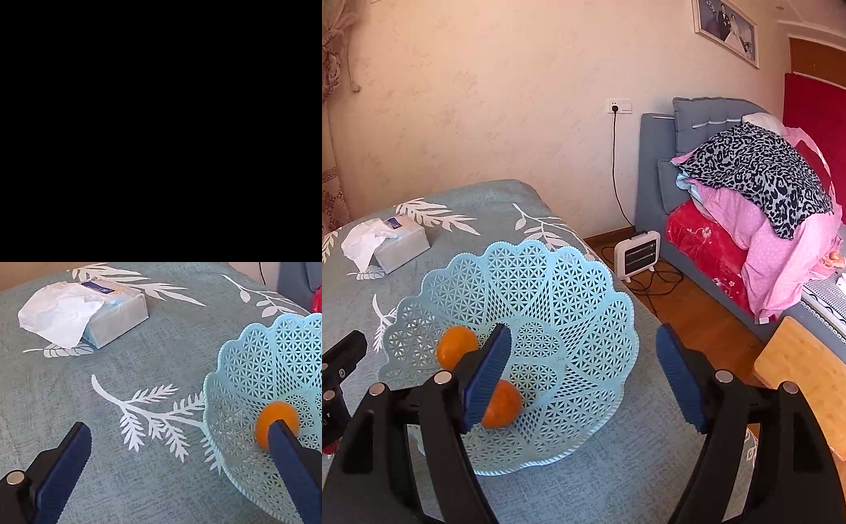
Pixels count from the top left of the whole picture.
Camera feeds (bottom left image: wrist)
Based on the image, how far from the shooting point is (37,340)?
34.2cm

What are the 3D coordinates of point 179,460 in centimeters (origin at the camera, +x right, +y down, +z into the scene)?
(1.5, 5.7, 21.4)

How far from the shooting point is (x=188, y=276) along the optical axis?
0.434m

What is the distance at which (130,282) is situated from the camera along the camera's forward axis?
1.397 ft

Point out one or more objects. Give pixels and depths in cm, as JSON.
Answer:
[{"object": "tissue pack", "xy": [115, 316], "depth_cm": 30.9}, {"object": "tabletop", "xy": [165, 518], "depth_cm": 18.1}]

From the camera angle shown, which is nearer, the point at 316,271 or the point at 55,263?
the point at 55,263

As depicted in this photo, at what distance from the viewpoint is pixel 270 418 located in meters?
0.190

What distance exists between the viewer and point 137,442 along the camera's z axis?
228mm

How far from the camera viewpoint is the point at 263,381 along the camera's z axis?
0.242 meters

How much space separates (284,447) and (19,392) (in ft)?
0.935

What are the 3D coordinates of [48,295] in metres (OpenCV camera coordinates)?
(-0.153, -0.124, 0.303)

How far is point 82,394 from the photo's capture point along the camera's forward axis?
27.1 cm

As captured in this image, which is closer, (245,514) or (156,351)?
(245,514)

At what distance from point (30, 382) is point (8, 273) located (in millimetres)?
952

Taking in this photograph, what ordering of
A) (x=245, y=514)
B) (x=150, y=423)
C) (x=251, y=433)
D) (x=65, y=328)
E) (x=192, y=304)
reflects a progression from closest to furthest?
(x=245, y=514), (x=251, y=433), (x=150, y=423), (x=65, y=328), (x=192, y=304)

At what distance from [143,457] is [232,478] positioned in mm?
92

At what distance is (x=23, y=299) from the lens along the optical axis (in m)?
0.398

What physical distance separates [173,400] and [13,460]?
17.3 cm
